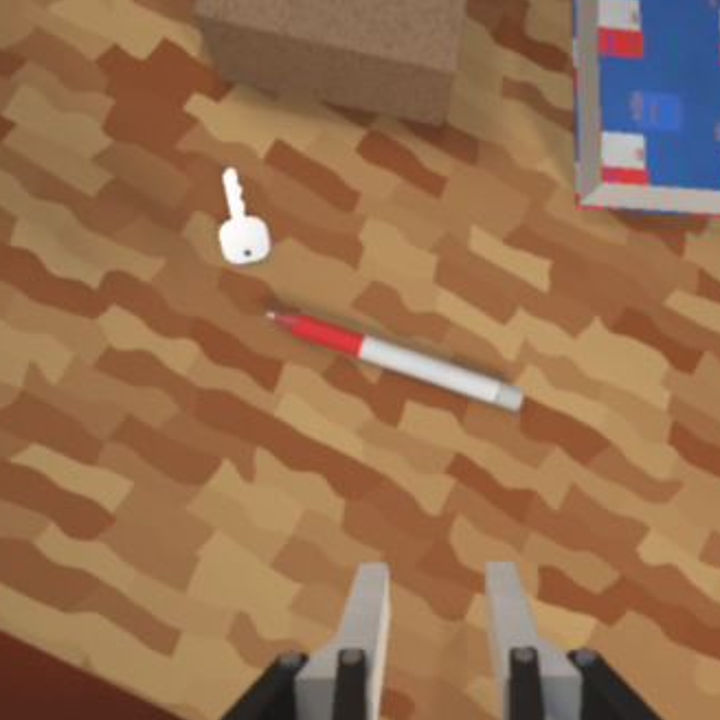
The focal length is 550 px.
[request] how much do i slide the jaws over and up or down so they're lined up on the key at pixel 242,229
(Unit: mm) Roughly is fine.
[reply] left 98 mm and up 119 mm
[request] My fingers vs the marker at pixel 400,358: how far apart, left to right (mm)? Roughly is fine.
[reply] left 17 mm
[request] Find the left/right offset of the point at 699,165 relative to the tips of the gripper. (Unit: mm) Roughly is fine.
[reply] right 136 mm
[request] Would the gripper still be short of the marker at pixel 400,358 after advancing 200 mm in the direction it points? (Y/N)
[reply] N
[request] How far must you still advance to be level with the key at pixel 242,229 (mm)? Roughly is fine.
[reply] 126 mm
